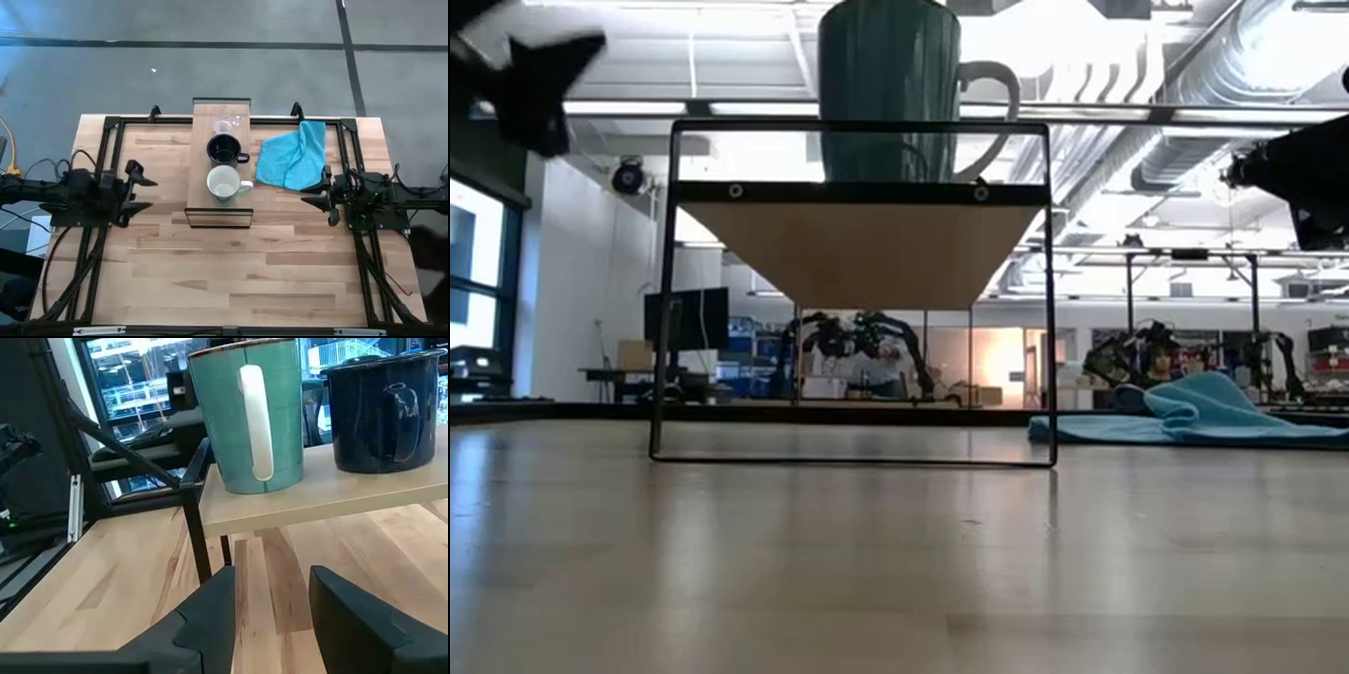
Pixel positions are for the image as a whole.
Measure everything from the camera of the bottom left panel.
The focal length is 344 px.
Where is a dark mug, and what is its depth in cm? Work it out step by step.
Pixel: (381, 415)
Opposite edges: (384, 357), (396, 472)
Apparent size = √((396 - 384)² + (472 - 357)²) = 116 px
Actual size ≈ 9.0 cm
Distance from the camera = focal length · actual size / apparent size = 344 · 9.0 / 116 = 26.7 cm
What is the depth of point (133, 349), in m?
3.528
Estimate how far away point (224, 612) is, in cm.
7.6
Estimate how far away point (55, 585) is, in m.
0.518
